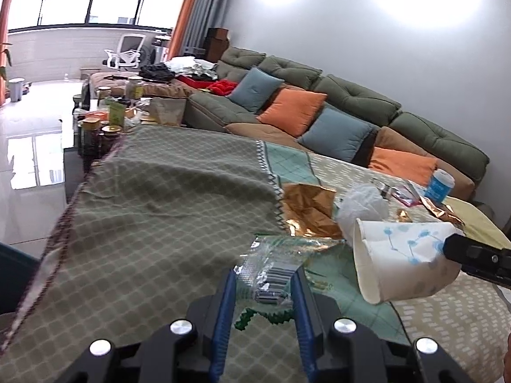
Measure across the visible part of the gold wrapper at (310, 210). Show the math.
True size ≈ 6.0 cm
Endpoints: (282, 209), (332, 212)
Size in pixels = sqrt((332 - 282)^2 + (212 - 209)^2) = 50 px
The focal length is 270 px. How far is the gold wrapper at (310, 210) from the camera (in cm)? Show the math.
Depth = focal length * true size / size in pixels = 270 * 6.0 / 50 = 32.4 cm
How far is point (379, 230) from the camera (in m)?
0.184
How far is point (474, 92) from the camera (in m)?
1.285
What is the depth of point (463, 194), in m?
1.209
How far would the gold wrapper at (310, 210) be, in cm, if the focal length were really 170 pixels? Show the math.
Depth = focal length * true size / size in pixels = 170 * 6.0 / 50 = 20.4 cm
